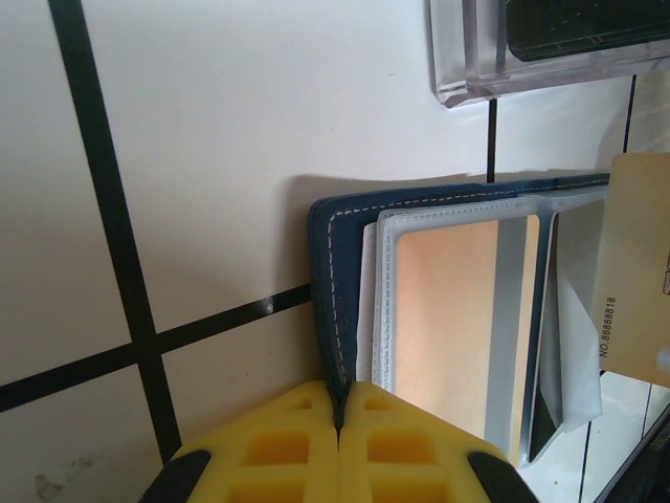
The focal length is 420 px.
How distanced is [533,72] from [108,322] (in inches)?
4.35

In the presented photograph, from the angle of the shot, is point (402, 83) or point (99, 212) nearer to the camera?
point (99, 212)

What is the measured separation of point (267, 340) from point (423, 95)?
2.62 inches

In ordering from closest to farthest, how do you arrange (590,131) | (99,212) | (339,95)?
(99,212)
(339,95)
(590,131)

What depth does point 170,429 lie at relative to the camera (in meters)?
0.076

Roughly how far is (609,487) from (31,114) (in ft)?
1.166

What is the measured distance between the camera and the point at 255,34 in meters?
0.071

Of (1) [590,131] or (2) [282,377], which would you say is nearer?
(2) [282,377]

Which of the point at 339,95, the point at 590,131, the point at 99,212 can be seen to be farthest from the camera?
the point at 590,131

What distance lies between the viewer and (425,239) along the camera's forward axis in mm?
94

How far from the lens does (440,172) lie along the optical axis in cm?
10.7

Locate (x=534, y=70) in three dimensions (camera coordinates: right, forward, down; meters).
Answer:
(0.051, 0.103, -0.046)

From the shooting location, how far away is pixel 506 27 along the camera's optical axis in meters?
0.100

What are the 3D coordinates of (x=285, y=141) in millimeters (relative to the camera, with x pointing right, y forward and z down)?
(-9, 79, -21)

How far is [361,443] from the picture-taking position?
66 millimetres

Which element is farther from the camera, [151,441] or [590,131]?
[590,131]

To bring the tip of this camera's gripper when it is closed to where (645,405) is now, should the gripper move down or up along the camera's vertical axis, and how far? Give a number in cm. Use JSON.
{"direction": "down", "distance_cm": 7.0}

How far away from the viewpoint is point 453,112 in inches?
4.17

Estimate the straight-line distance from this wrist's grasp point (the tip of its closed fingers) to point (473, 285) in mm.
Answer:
46

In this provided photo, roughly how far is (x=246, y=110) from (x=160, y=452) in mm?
64

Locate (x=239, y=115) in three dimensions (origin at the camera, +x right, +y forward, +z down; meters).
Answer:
(-0.016, 0.072, -0.024)

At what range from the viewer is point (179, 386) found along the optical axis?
0.247 ft

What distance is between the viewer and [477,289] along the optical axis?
10.9 centimetres

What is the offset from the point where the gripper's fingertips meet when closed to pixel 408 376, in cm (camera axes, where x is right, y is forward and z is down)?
(1.7, 0.6, -0.5)

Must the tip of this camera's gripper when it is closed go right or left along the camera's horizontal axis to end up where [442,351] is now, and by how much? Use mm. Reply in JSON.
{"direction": "right", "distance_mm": 27}

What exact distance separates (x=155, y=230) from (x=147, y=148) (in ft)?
0.043

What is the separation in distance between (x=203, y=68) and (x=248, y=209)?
0.081 feet
